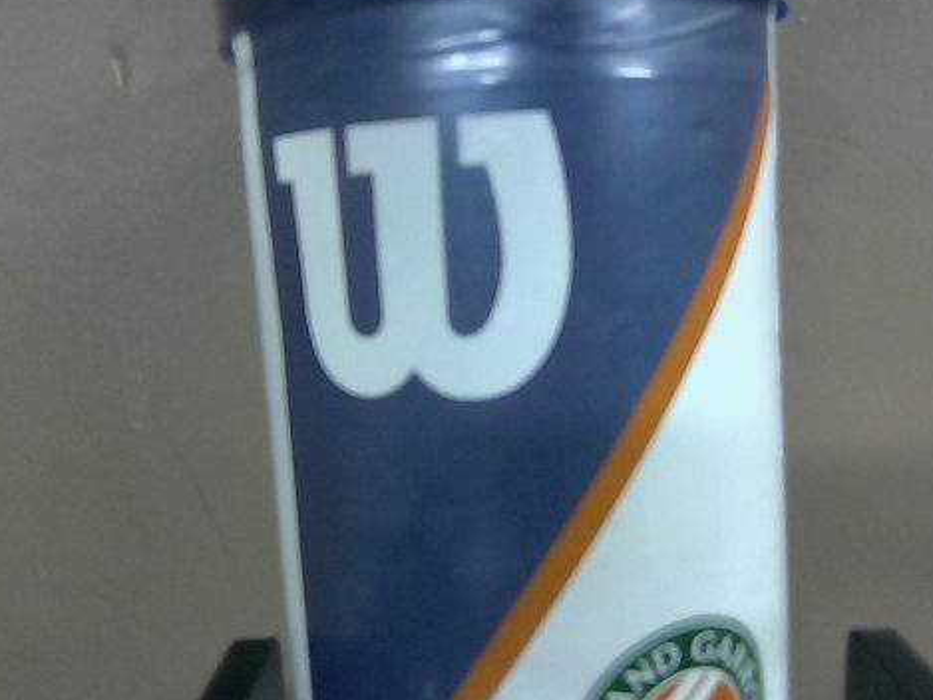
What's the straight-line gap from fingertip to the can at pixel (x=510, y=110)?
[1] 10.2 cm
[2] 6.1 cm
[1]
